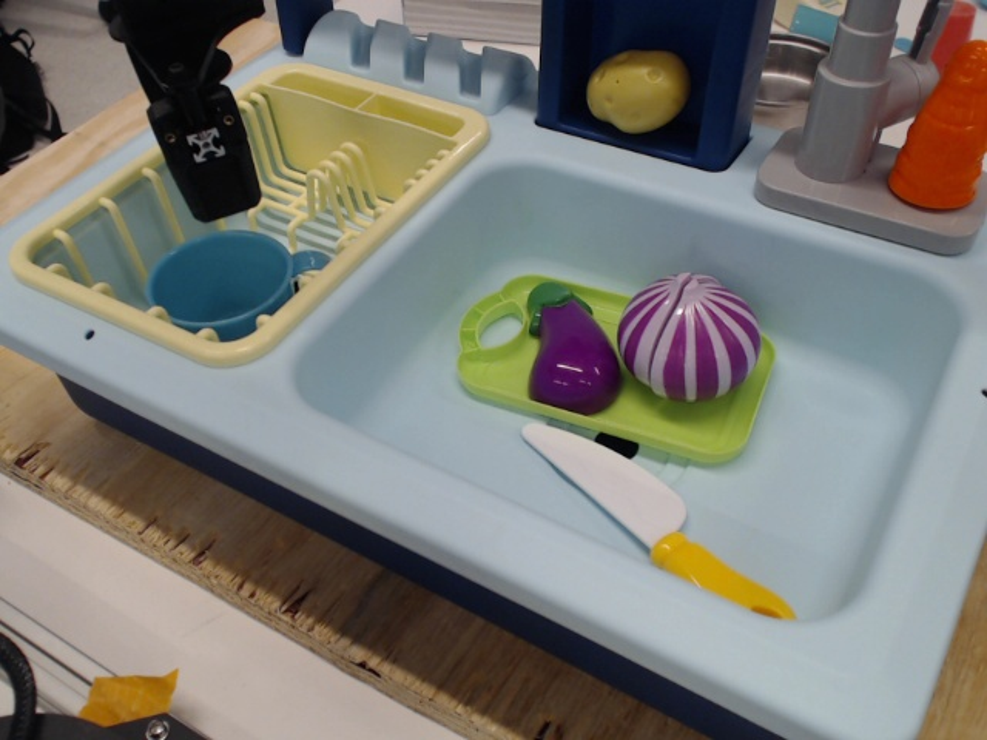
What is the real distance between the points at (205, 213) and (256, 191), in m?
0.020
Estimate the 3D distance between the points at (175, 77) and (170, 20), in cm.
3.3
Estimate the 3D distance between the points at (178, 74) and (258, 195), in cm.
5.8
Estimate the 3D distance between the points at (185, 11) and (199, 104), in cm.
3.7
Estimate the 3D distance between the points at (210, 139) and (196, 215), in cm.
4.0
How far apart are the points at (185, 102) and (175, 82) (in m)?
0.009
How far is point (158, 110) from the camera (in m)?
0.312
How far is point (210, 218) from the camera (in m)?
0.347
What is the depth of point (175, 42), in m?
0.312
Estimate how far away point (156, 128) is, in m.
0.309
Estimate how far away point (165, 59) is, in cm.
30.4
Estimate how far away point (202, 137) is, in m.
0.308
